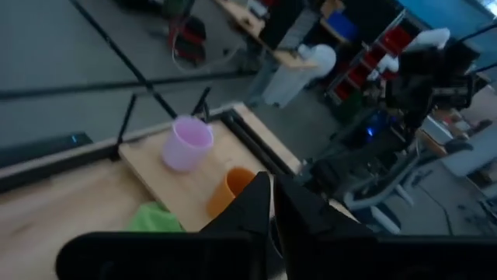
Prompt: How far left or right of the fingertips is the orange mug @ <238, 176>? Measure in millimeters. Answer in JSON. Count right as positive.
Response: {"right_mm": -35}

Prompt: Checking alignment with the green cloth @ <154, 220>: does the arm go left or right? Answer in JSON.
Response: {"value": "left"}

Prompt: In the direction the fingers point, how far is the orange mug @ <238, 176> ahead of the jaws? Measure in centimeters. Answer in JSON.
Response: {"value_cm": 36.3}

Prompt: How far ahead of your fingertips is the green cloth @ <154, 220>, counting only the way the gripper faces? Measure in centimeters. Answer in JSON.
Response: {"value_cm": 26.9}

